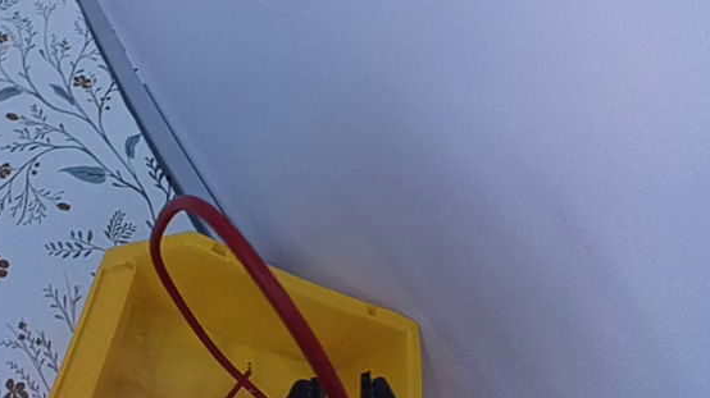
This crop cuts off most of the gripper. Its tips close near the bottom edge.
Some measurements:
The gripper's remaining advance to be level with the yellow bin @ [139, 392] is 70 mm.
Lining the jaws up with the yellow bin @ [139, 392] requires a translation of 107 mm left and 109 mm down.
